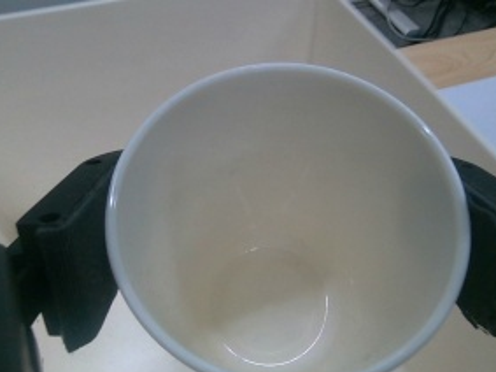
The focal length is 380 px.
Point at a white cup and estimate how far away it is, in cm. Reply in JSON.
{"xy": [288, 239], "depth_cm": 15.3}
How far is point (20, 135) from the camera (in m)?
0.21
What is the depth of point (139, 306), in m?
0.07
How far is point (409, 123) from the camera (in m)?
0.09
